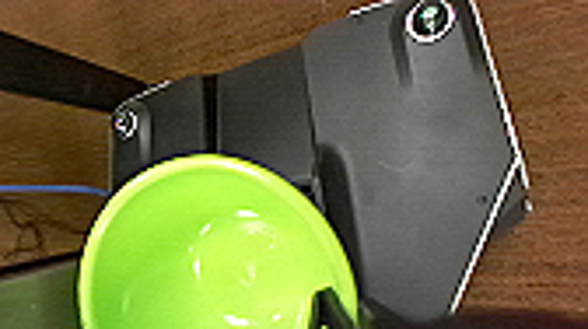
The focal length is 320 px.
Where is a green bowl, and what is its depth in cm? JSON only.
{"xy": [211, 250], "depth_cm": 16.5}
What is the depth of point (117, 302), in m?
0.146
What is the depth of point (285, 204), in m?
0.141
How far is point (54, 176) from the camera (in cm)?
105.2
